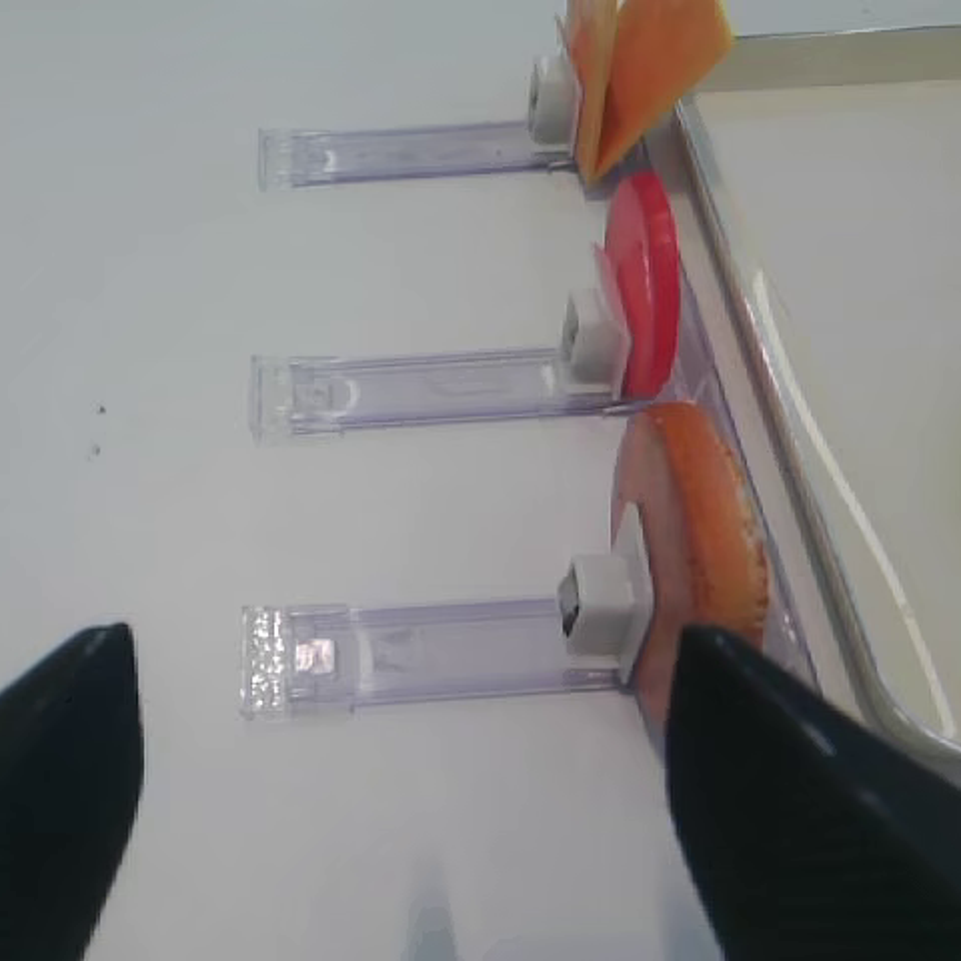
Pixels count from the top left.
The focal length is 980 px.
What left/right and up/down correction puts the tomato slice seen at (641,241) dead ahead of the jaws? right 85 mm and up 9 mm
Is the gripper going to be short of the tray seen at (881,285) even after moving 500 mm in the direction it points? Answer yes or no. no
Would the gripper have to move left or right to meet the tray seen at (881,285)? right
How far forward is the tomato slice seen at (641,241), measured from the fingertips along where the gripper points? 235 mm
